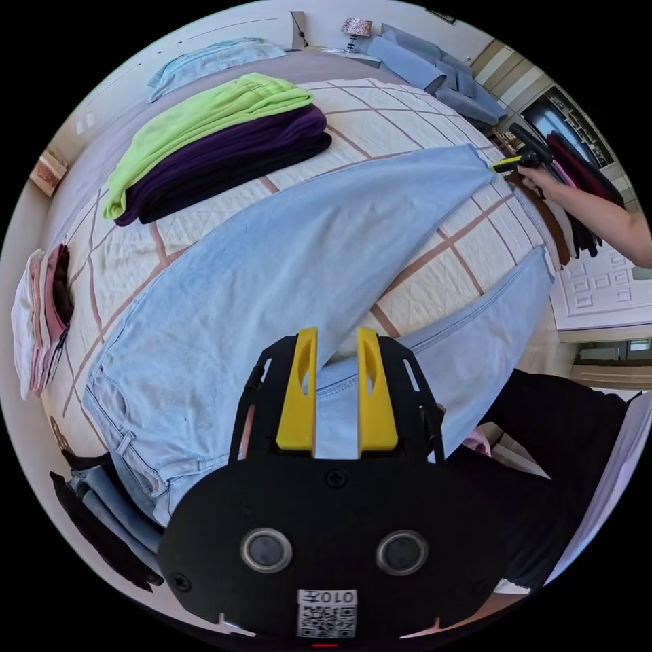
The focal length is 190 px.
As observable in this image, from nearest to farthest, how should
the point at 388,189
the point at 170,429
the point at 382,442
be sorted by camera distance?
the point at 382,442, the point at 170,429, the point at 388,189

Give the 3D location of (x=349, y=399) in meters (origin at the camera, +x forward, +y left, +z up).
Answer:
(0.203, -0.022, -0.073)

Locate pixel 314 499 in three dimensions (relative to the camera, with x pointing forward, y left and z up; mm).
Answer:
(41, 4, -46)

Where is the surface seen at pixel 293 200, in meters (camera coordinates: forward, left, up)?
(0.217, 0.048, 0.178)

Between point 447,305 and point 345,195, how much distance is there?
21.3cm

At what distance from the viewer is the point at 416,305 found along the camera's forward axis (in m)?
0.233

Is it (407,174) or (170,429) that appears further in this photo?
(407,174)

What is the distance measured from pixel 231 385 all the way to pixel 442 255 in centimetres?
33.6

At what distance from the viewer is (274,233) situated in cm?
21.1

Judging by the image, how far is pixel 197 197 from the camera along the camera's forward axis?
0.644 feet

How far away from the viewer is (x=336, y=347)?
0.215 meters

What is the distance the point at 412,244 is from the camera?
23.8 cm

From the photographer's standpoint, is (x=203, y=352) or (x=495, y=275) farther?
(x=495, y=275)

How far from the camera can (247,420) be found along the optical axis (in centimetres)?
6.8

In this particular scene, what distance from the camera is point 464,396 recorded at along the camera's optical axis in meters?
0.231

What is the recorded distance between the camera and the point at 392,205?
0.238 metres

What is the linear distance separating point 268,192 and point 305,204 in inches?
2.30

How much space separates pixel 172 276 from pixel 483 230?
52.8cm

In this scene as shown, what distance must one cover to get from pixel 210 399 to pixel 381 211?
0.332 metres

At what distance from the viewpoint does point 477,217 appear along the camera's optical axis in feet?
0.882

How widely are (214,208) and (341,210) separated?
17.9 cm

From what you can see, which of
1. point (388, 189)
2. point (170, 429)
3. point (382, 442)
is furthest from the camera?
point (388, 189)
